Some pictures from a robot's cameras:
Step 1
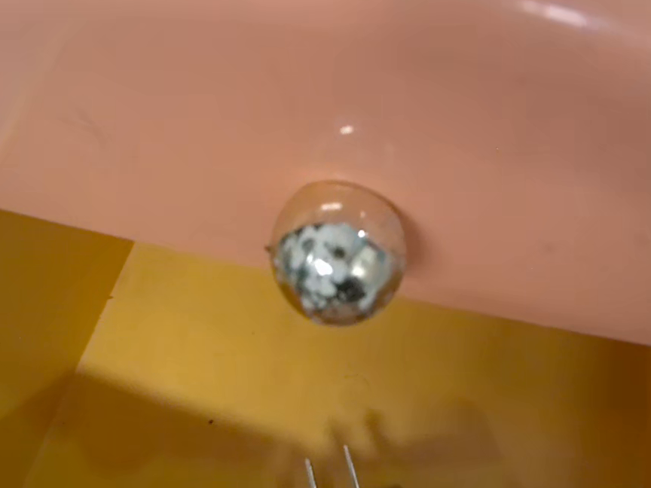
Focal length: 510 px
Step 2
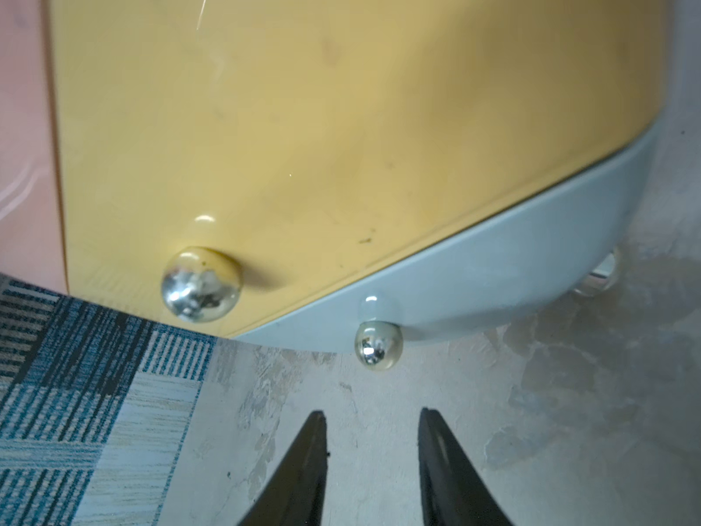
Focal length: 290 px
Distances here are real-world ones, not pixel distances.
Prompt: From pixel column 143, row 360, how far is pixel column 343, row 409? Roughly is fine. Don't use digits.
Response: fifty-two centimetres

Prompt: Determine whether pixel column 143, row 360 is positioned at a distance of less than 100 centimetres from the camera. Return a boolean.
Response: true

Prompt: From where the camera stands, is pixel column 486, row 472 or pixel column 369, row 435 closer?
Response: pixel column 486, row 472

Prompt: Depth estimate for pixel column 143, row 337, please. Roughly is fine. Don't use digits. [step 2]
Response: sixty centimetres

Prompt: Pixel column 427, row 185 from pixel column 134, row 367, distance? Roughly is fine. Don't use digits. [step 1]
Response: sixteen centimetres

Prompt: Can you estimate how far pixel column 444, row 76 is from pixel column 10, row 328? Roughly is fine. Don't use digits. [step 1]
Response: seventeen centimetres

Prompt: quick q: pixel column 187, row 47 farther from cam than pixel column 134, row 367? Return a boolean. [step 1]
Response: false

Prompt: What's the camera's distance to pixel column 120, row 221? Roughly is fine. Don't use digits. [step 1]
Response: twelve centimetres

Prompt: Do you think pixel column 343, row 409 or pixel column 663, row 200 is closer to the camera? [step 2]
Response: pixel column 663, row 200

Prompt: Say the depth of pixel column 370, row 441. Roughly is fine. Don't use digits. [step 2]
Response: twenty centimetres

